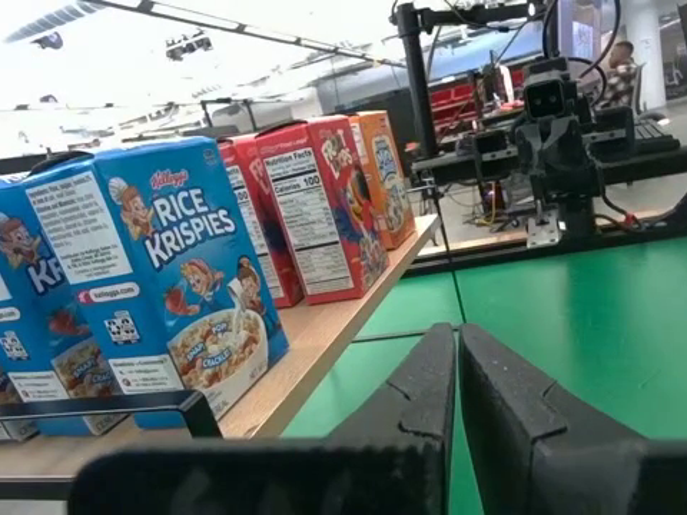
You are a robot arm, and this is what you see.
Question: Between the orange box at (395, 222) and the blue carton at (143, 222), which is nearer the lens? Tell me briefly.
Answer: Pretty sure it's the blue carton.

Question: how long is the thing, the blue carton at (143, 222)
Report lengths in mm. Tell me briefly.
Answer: It measures roughly 118 mm.

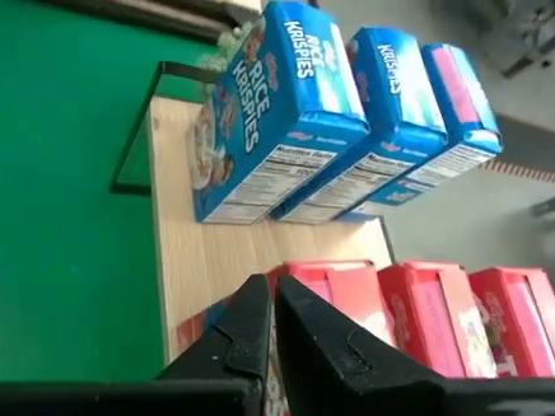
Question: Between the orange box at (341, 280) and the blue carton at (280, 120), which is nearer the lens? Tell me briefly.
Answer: Pretty sure it's the orange box.

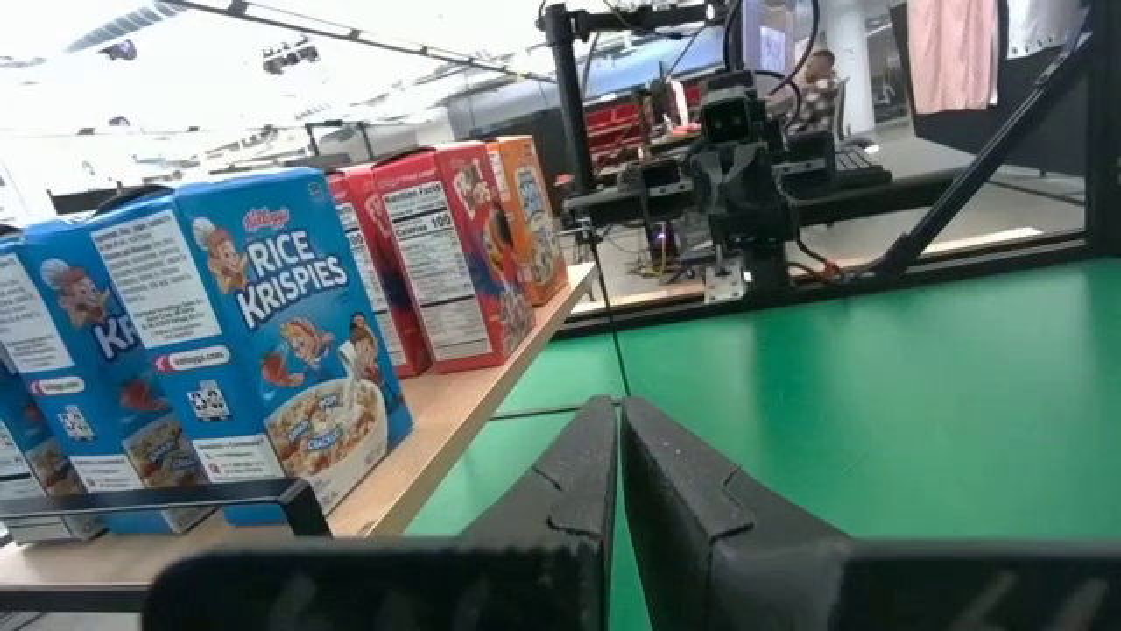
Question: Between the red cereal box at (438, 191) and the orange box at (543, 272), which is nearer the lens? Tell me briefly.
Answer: Pretty sure it's the red cereal box.

